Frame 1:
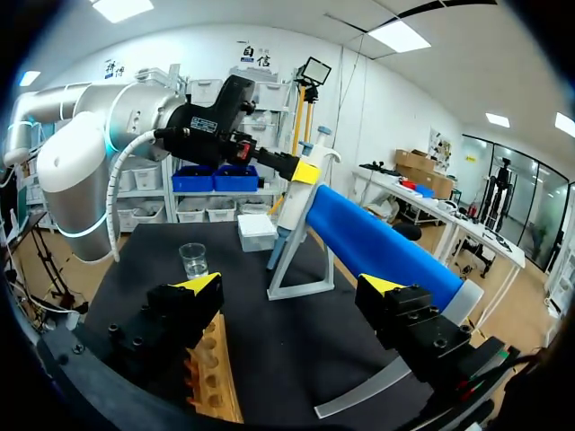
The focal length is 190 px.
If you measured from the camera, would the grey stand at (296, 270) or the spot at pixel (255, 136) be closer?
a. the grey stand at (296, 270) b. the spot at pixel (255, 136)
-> a
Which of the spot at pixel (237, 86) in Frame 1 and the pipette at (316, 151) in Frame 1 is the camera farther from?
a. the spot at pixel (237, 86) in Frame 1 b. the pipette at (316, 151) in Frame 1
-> b
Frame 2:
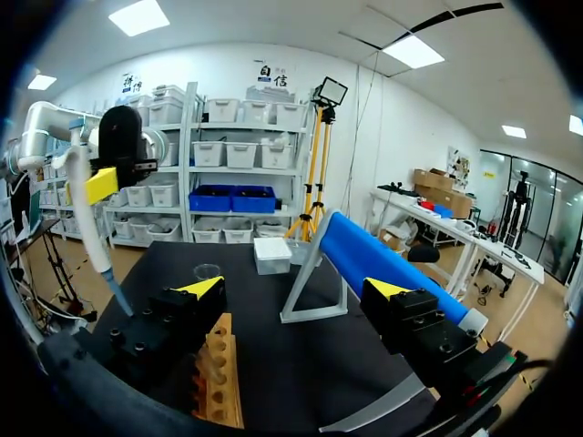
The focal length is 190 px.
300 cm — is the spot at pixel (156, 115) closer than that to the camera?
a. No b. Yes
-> b
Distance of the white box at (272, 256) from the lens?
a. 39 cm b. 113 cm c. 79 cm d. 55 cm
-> d
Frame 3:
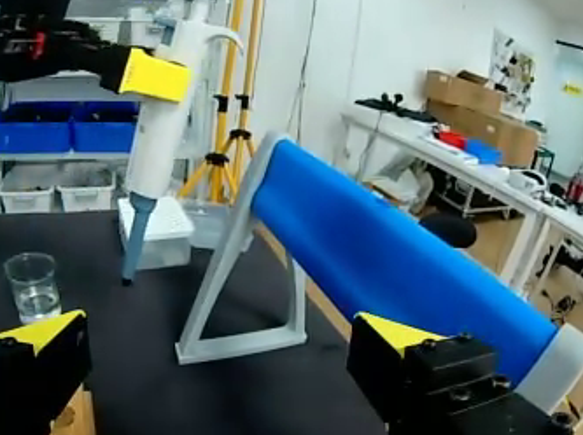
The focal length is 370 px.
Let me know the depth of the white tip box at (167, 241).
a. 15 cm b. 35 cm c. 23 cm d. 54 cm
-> d
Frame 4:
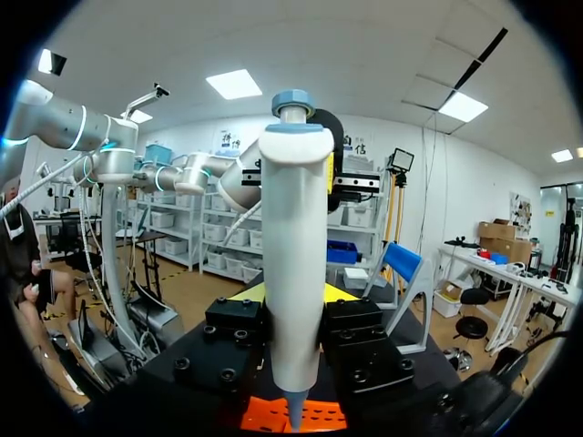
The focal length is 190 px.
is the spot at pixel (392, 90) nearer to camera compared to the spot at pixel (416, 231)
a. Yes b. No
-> a
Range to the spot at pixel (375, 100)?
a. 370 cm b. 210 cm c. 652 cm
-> b
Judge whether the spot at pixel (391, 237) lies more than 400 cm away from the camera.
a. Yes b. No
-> b
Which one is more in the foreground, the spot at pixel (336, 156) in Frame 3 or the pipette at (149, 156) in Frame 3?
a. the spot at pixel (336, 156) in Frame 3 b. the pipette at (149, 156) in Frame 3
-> b
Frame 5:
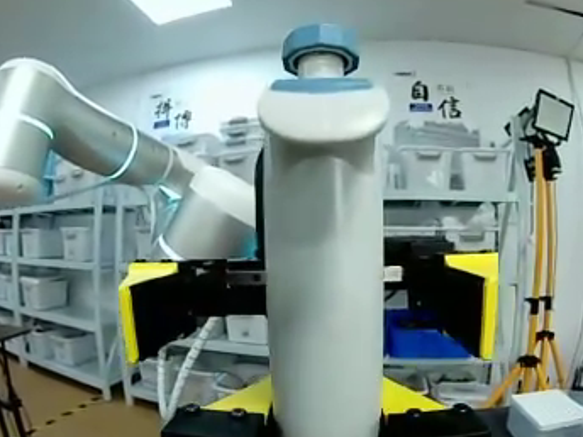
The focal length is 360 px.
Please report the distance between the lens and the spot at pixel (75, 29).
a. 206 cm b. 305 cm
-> a
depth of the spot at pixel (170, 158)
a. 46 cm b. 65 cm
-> b
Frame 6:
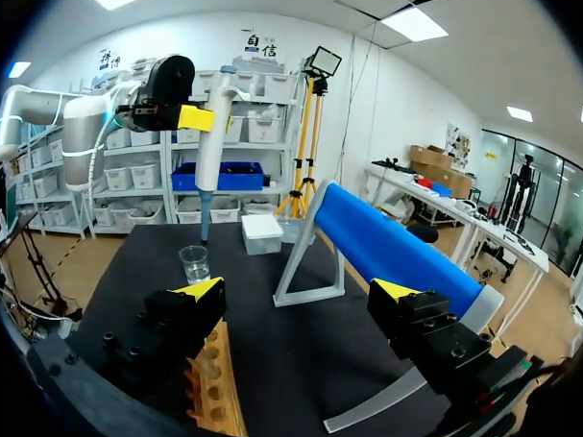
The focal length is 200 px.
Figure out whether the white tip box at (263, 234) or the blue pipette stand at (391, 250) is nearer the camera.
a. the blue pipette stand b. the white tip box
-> a
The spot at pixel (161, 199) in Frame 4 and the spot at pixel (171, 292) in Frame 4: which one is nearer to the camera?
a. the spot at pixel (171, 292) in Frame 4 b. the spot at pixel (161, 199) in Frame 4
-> a
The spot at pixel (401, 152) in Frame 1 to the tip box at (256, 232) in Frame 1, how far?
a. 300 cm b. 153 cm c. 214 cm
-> a
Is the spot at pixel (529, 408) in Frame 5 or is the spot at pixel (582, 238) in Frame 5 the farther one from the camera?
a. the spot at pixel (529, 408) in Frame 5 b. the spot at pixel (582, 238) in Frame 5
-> b
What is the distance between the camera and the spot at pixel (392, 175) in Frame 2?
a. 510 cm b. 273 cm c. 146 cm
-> b
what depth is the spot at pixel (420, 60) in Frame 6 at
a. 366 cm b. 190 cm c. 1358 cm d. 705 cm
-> b
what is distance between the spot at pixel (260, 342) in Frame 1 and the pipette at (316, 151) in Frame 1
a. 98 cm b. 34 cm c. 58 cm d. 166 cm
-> b
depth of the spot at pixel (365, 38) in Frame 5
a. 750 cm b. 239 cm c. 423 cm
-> b
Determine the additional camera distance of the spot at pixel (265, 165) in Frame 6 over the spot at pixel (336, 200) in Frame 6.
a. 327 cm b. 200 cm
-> b
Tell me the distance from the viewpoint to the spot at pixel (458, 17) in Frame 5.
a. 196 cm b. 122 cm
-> a
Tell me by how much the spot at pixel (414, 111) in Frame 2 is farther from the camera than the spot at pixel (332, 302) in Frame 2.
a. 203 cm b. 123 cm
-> a
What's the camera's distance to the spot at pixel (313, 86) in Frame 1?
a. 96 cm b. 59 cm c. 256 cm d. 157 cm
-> d
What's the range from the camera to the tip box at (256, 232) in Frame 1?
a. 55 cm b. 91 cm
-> a
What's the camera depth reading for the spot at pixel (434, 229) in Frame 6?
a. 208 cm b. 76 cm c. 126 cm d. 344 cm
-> c
